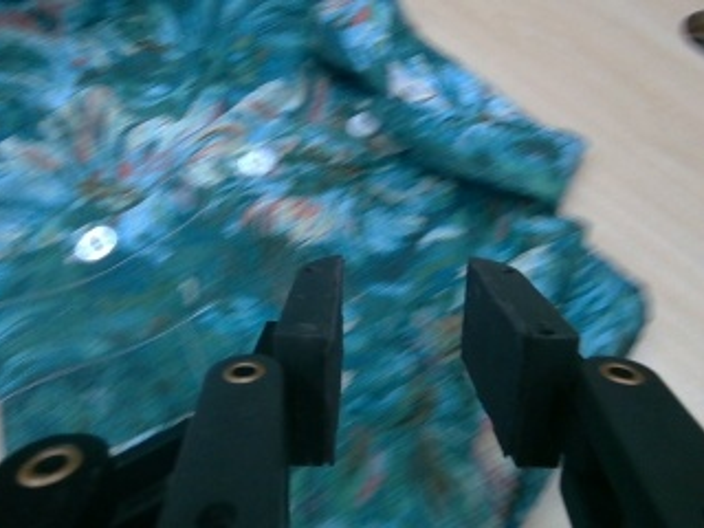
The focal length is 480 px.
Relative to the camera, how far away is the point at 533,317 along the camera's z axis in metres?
0.077

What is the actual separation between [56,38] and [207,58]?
8.9 cm

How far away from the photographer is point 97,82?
9.51 inches

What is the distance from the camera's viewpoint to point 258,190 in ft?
0.636

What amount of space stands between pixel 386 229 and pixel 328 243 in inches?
0.93

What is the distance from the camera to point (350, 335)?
0.171 metres

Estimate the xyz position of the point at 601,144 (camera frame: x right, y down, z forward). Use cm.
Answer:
(11.9, -5.7, 22.4)

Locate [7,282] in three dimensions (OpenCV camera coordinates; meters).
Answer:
(-0.126, 0.007, 0.176)

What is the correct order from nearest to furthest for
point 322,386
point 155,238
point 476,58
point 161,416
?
1. point 322,386
2. point 161,416
3. point 155,238
4. point 476,58

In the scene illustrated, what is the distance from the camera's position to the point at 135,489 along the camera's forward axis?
2.50 inches

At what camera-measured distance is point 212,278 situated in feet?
0.591

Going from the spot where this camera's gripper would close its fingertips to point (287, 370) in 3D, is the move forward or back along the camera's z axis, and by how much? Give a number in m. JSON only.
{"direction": "back", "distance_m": 0.038}

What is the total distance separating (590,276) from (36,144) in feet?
0.813

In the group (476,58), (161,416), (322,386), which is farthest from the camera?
(476,58)

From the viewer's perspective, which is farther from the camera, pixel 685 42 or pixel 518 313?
pixel 685 42

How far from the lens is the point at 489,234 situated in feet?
0.634

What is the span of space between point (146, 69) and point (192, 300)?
13.9cm

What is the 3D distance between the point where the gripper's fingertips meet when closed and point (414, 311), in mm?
66

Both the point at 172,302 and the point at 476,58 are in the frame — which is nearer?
the point at 172,302

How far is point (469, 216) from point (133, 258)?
134 mm

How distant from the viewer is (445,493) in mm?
146

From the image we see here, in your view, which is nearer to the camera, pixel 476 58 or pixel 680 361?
pixel 680 361

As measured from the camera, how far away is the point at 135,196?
199 millimetres

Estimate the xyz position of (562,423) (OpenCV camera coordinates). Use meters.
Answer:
(0.032, 0.025, 0.073)

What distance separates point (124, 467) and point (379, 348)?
11.2 centimetres

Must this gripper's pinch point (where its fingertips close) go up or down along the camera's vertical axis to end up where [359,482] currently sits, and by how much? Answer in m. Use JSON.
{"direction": "down", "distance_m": 0.060}

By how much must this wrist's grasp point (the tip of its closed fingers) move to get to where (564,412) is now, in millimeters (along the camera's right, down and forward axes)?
(21, 16, -40)
